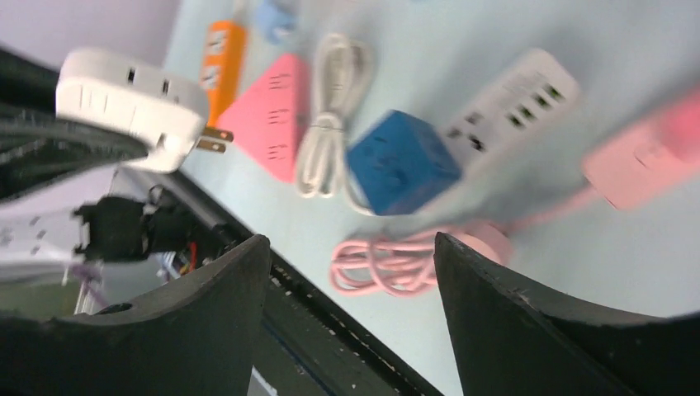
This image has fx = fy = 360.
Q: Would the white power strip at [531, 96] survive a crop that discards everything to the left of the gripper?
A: yes
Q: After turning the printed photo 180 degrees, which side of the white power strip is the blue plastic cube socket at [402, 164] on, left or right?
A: right
